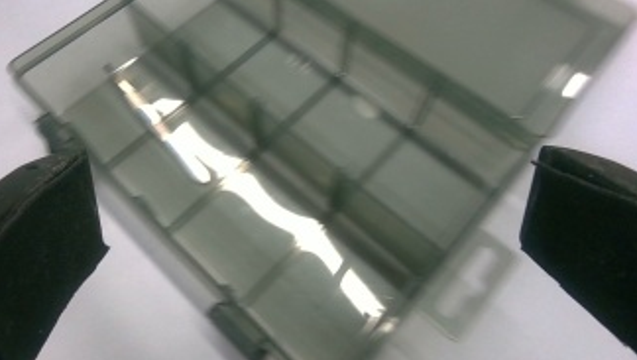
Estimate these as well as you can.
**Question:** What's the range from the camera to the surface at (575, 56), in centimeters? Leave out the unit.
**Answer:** 24.9

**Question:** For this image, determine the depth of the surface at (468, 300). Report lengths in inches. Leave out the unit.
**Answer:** 6.2

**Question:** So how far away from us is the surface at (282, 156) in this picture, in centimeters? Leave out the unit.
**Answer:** 20.4

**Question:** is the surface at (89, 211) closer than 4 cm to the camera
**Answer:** No

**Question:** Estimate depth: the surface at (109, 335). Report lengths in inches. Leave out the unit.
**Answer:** 6.9

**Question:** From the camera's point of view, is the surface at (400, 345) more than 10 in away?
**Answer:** No

